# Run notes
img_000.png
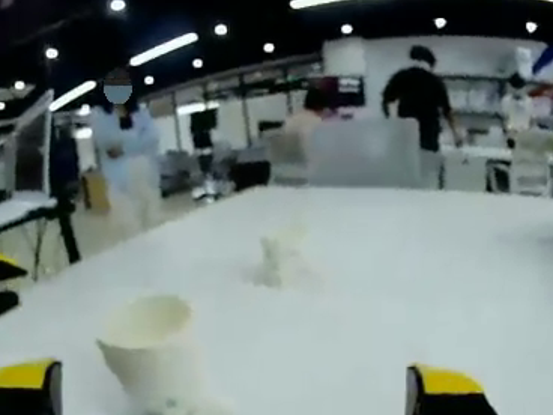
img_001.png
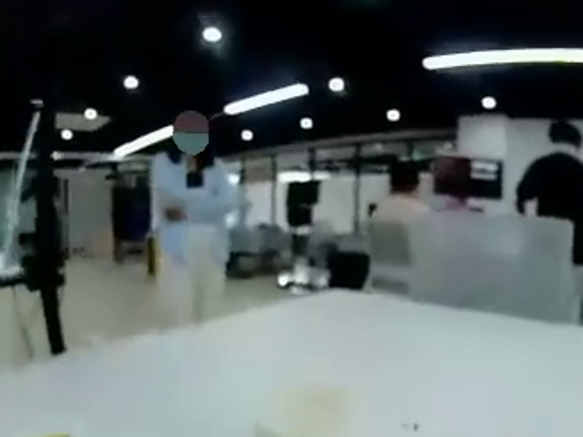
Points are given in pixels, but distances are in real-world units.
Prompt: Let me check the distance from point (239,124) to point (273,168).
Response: 3.0 feet.

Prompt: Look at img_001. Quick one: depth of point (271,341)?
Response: 2.1 feet.

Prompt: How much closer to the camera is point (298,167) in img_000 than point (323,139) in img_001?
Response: 10.7 feet.

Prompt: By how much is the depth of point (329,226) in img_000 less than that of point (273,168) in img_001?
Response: 16.3 feet.

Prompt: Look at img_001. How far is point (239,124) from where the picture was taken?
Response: 18.9 feet.

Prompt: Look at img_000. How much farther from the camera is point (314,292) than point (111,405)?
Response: 0.7 feet.

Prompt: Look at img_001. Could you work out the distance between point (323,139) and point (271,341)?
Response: 17.2 feet.

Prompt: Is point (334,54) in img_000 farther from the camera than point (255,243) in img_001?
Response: Nope.

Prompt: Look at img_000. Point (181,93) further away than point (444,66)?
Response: Yep.

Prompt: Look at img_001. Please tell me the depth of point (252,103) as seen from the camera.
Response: 15.7 feet.

